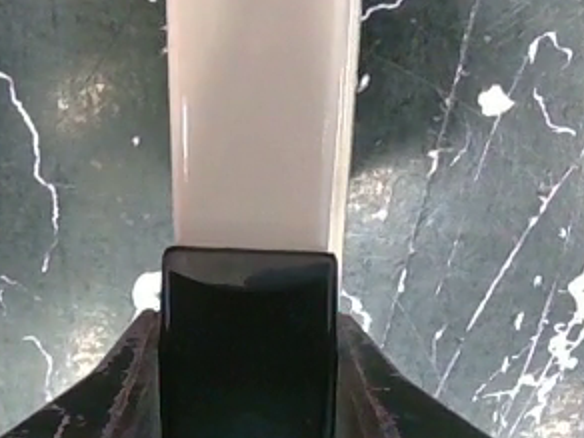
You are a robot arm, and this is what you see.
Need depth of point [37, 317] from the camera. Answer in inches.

8 inches

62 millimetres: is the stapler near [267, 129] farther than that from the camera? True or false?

True

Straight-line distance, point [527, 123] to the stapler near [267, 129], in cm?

7 centimetres

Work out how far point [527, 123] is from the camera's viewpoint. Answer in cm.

16 centimetres

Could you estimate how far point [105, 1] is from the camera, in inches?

6 inches

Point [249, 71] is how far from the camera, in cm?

12 centimetres

